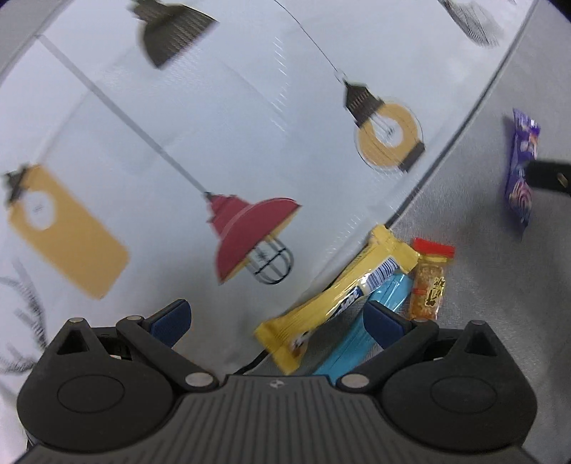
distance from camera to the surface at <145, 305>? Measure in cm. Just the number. 17
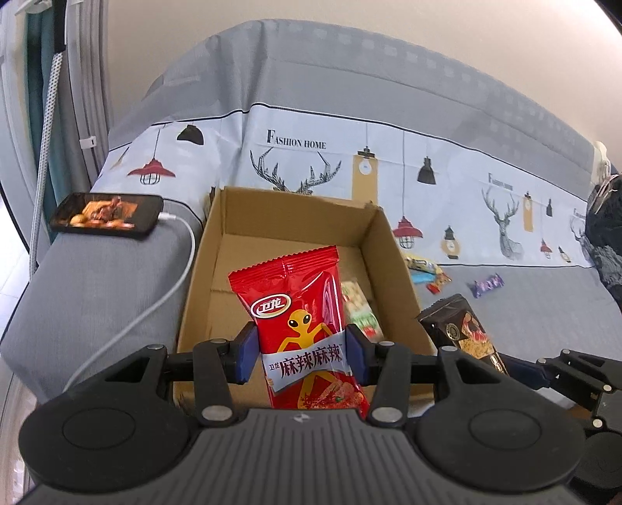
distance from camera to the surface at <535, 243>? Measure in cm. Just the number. 73
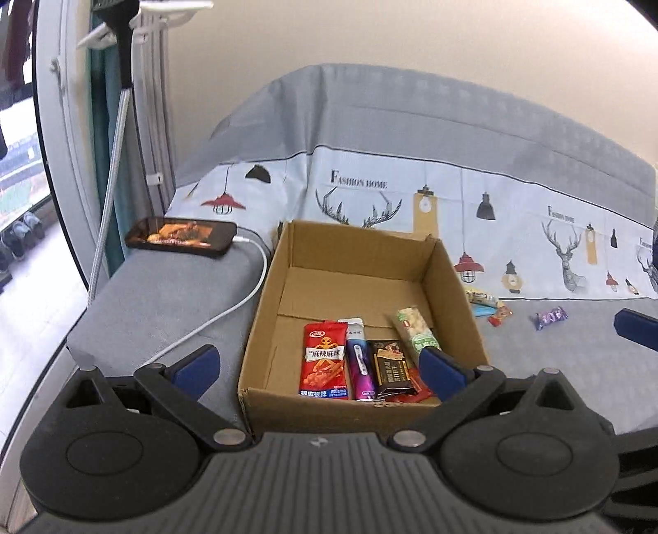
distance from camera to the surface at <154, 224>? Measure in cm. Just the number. 41
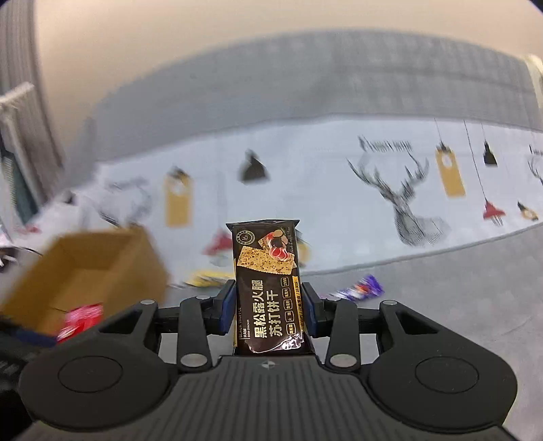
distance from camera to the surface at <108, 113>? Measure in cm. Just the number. 57
